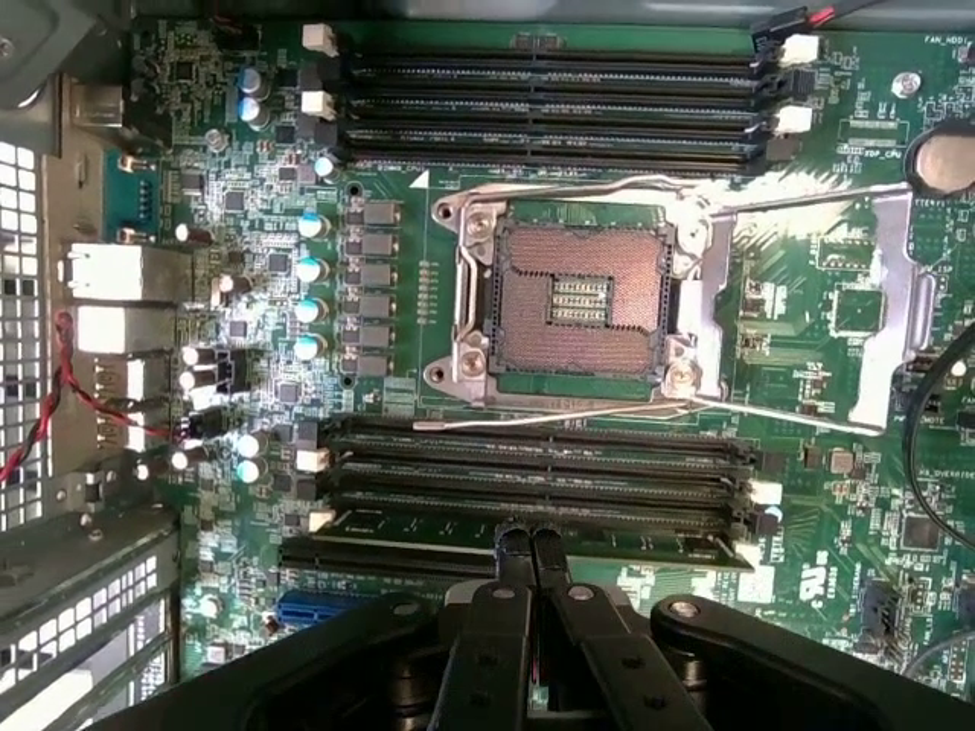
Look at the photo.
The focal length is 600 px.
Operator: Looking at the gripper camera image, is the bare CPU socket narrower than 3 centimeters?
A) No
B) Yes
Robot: A)
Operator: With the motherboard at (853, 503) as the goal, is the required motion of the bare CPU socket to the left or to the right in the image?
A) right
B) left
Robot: A)
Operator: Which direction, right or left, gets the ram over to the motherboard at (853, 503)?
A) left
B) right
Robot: B)
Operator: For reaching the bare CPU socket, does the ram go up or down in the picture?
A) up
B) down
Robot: A)
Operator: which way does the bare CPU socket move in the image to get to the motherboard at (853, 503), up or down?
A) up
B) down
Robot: B)
